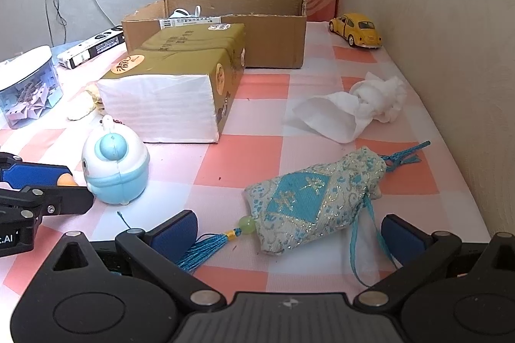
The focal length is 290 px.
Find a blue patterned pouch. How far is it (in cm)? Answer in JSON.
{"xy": [312, 201], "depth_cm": 14.2}
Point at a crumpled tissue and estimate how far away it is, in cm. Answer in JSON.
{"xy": [361, 105], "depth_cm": 20.9}
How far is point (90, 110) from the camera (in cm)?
24.4
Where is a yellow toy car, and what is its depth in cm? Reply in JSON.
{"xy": [358, 31], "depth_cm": 38.4}
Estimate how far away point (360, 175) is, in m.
0.151
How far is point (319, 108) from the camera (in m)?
0.214
